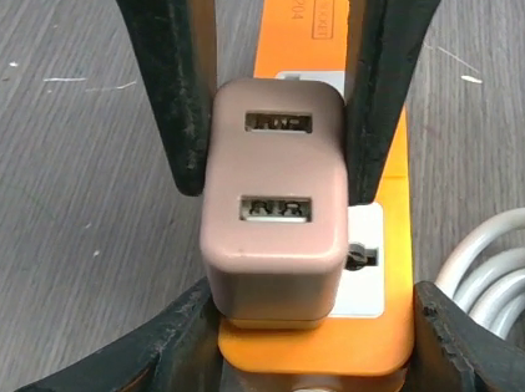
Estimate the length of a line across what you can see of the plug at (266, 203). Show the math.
Real span: about 2.5 cm
Edge pixels: (203, 203), (347, 203)
Span in pixels = 347 - 203 = 144 px
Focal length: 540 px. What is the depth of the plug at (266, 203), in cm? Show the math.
Depth = focal length * real span / span in pixels = 540 * 2.5 / 144 = 9.4 cm
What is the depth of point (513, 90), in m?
0.23
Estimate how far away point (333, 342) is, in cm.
12.4
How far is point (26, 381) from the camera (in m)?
0.16
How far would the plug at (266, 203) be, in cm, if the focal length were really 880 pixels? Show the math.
Depth = focal length * real span / span in pixels = 880 * 2.5 / 144 = 15.3 cm
